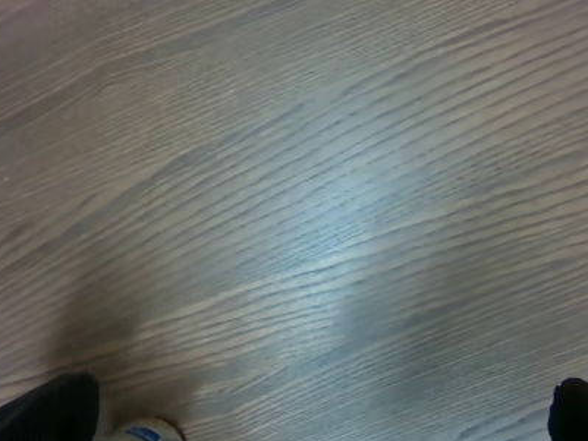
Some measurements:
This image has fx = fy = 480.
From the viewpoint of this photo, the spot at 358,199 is 37.3 centimeters away.
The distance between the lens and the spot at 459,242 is 35.7 centimeters.
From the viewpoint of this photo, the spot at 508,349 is 34.7 centimeters away.
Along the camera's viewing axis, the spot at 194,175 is 40.0 centimeters out.
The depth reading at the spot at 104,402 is 40.7 centimeters.
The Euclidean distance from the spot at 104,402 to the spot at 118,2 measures 34.1 centimeters.
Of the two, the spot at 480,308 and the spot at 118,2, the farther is the spot at 118,2.
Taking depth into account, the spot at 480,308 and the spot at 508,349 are 3.7 centimeters apart.
